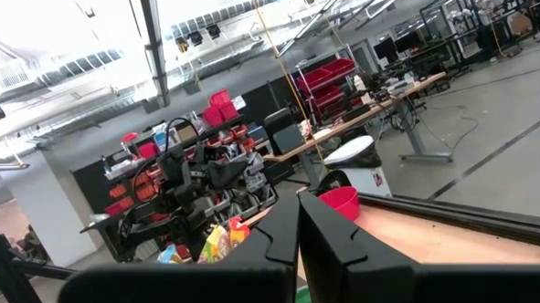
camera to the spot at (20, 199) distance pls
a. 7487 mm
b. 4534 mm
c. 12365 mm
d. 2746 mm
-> b
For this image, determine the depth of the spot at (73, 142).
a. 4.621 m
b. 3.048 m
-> a
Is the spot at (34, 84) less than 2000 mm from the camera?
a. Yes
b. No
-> b
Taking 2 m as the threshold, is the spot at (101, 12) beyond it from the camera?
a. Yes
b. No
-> a
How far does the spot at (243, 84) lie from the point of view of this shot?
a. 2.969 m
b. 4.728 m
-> b
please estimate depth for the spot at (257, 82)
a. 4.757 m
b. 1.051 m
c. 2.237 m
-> a
